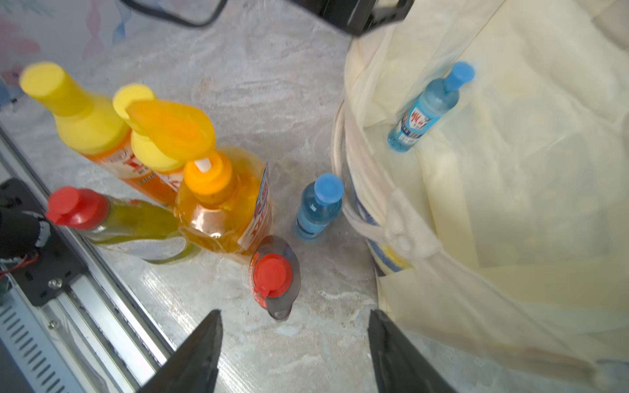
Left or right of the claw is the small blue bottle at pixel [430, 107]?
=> right
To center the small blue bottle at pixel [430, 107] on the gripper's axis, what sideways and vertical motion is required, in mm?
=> right by 196 millimetres / up by 51 millimetres
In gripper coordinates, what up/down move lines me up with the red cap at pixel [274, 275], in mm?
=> down by 32 millimetres
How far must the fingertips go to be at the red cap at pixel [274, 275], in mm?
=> about 69 millimetres
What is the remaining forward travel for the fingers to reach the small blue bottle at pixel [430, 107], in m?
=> about 0.298 metres
